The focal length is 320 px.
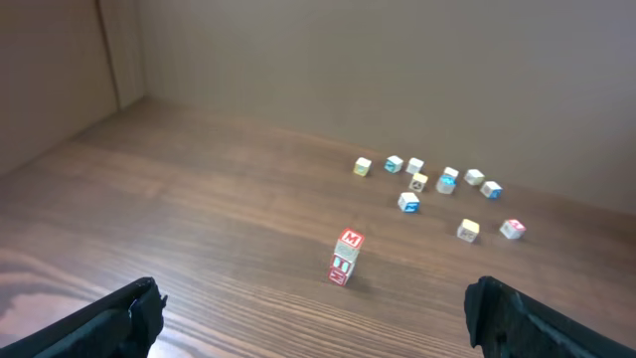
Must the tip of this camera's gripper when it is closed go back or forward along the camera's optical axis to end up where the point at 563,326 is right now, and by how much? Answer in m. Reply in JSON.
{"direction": "back", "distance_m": 0.032}

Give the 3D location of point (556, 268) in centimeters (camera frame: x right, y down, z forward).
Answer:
(47.9, 17.7, 64.1)

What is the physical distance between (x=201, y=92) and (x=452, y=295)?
0.79 meters

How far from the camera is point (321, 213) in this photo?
2.120 feet

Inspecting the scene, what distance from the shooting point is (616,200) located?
84.8 cm

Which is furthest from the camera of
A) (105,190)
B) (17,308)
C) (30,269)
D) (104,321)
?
(105,190)

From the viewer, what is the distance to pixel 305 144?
2.775ft

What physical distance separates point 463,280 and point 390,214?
188mm

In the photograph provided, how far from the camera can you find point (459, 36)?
27.40 inches

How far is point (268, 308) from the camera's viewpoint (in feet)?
1.51

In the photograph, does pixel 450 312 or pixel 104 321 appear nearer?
pixel 104 321

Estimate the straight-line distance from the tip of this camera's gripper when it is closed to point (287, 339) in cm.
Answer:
38.4

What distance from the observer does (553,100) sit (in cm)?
73.7

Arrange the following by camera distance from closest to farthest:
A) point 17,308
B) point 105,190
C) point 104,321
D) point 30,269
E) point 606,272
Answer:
point 104,321 < point 17,308 < point 30,269 < point 105,190 < point 606,272

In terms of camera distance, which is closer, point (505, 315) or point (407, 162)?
point (505, 315)

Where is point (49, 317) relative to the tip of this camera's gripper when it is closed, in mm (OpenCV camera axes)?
(-336, 139, 305)

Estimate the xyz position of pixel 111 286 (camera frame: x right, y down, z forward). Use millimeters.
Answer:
(-288, 149, 445)

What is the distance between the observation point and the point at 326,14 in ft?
2.36

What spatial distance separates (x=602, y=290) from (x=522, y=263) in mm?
150

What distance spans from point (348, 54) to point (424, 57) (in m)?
0.17

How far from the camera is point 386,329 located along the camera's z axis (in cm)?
47.0

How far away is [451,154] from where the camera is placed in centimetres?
86.3

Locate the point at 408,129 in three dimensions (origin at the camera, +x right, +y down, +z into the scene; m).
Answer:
(0.237, -0.132, 0.845)

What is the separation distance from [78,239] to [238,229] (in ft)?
0.80

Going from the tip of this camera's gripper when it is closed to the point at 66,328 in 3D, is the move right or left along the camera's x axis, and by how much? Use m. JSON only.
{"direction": "left", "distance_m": 0.049}

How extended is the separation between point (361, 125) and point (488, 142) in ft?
1.08

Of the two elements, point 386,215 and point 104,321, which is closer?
point 104,321
